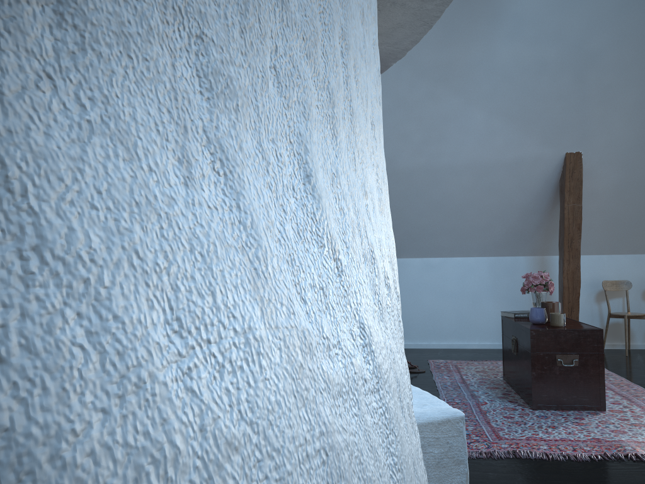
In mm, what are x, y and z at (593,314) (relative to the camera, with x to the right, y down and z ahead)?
(2756, 740, 5678)

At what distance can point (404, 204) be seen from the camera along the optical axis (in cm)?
551

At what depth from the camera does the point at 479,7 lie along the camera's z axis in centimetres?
431

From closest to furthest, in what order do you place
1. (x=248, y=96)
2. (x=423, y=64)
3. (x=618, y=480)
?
(x=248, y=96) < (x=618, y=480) < (x=423, y=64)

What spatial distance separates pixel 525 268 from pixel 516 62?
86.4 inches

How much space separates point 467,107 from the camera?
482 centimetres

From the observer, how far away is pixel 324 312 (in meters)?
0.27

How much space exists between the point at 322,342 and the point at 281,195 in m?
0.07

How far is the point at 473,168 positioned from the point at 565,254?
115cm

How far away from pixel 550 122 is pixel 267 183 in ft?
16.8

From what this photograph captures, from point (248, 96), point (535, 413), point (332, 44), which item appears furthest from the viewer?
point (535, 413)

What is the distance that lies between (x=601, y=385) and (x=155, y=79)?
12.2 feet

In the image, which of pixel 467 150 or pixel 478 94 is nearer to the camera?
pixel 478 94

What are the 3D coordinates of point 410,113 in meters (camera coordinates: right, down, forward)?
(0.78, -1.13, 4.90)

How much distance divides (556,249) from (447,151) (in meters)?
1.64

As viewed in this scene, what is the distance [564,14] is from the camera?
429 cm

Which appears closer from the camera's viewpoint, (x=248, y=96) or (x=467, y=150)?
(x=248, y=96)

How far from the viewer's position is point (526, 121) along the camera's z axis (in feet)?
15.9

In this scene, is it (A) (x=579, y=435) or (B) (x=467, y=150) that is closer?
(A) (x=579, y=435)

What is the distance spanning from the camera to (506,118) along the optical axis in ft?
15.9

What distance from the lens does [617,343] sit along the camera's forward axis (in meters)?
5.64

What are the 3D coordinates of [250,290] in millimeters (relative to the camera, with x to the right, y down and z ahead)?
(-26, 18, 204)

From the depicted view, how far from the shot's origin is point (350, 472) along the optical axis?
0.76ft
